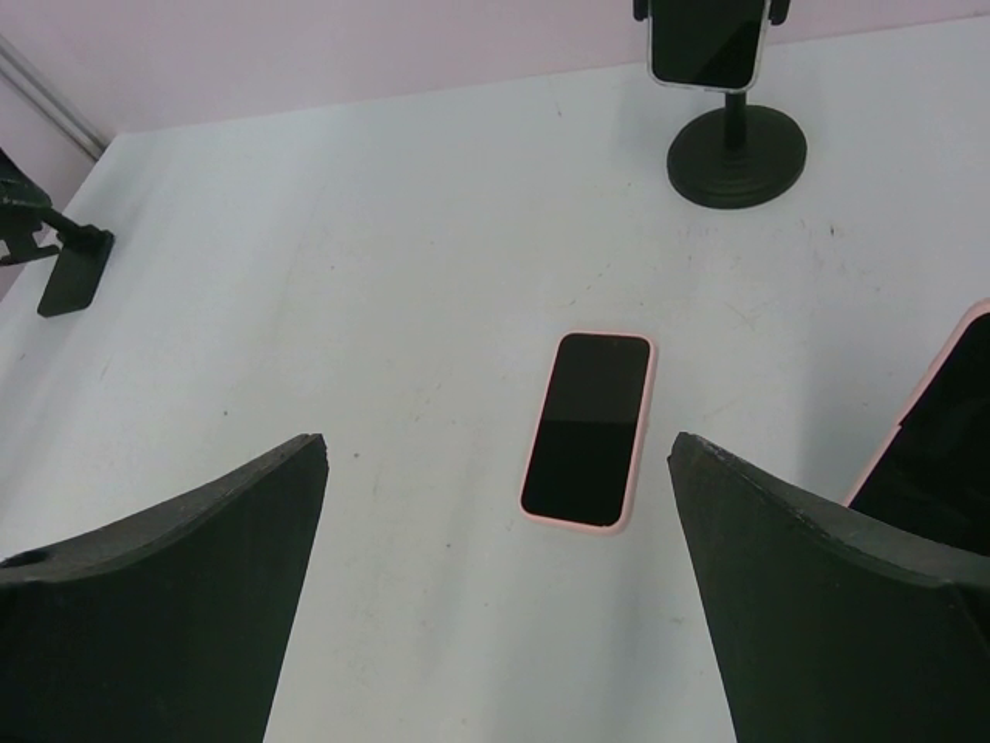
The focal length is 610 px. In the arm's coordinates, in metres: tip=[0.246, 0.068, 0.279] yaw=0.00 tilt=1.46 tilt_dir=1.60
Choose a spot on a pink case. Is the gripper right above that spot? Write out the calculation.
Pink case: at (616, 527)
Where the gripper would land: (629, 631)
Error right in the picture ~ -0.001 m
Error up in the picture ~ 0.062 m
Picture right, in the arm's axes = (cos(yaw), sin(yaw)) = (cos(0.00), sin(0.00)) = (1.000, 0.000)
Picture up, in the arm's axes = (-sin(yaw), cos(yaw)) = (0.000, 1.000)
Move = error right * picture right + error up * picture up = -0.001 * (1.000, 0.000) + 0.062 * (0.000, 1.000) = (-0.001, 0.062) m
New position = tip + move = (0.246, 0.068) + (-0.001, 0.062) = (0.245, 0.130) m
Length of the move = sqrt((-0.001)**2 + 0.062**2) = 0.062 m
Lined up (within 0.02 m)? 0.062 >= 0.02, so no
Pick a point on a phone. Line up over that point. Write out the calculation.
Phone: at (579, 486)
Where the gripper would land: (629, 631)
Error right in the picture ~ -0.022 m
Error up in the picture ~ 0.090 m
Picture right, in the arm's axes = (cos(yaw), sin(yaw)) = (cos(0.00), sin(0.00)) = (1.000, 0.000)
Picture up, in the arm's axes = (-sin(yaw), cos(yaw)) = (0.000, 1.000)
Move = error right * picture right + error up * picture up = -0.022 * (1.000, 0.000) + 0.090 * (0.000, 1.000) = (-0.022, 0.090) m
New position = tip + move = (0.246, 0.068) + (-0.022, 0.090) = (0.224, 0.158) m
Length of the move = sqrt((-0.022)**2 + 0.090**2) = 0.093 m
Lined up before moving (within 0.02 m)? 0.093 >= 0.02, so no
